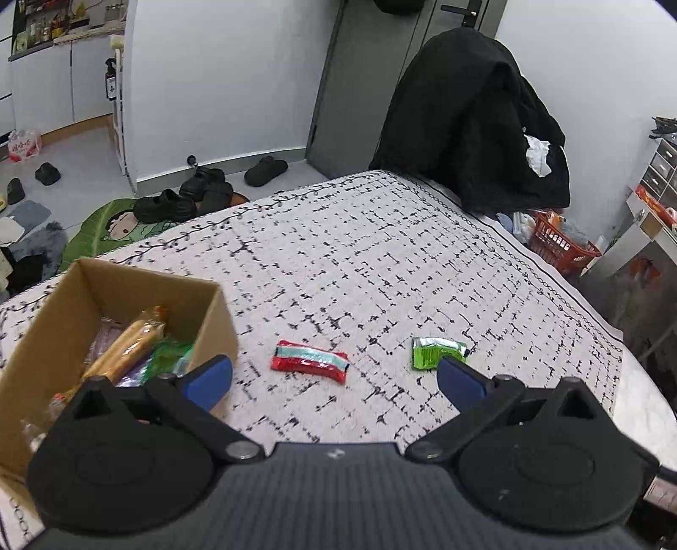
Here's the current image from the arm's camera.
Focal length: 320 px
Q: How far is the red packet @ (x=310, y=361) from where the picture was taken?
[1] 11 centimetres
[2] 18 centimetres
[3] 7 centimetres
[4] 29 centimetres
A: 4
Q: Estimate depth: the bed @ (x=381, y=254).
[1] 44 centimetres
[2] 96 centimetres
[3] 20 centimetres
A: 1
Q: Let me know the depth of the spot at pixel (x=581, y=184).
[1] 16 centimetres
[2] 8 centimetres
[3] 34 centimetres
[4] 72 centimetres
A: 4
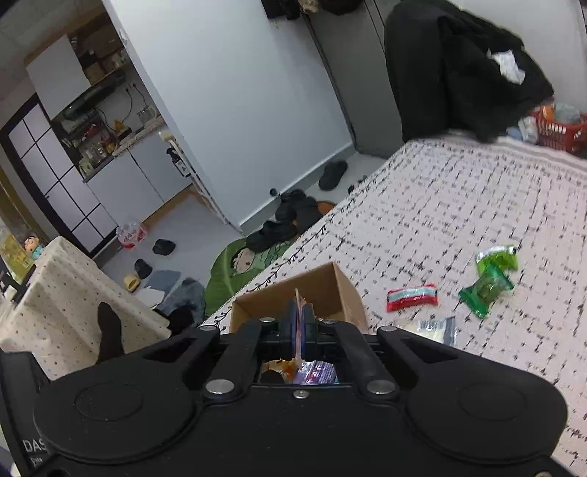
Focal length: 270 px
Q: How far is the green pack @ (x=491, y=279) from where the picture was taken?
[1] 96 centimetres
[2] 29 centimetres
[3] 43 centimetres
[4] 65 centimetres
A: 2
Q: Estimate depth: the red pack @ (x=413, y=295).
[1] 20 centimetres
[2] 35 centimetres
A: 2
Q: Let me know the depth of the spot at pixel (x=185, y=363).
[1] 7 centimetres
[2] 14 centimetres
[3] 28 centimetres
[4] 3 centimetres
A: 1
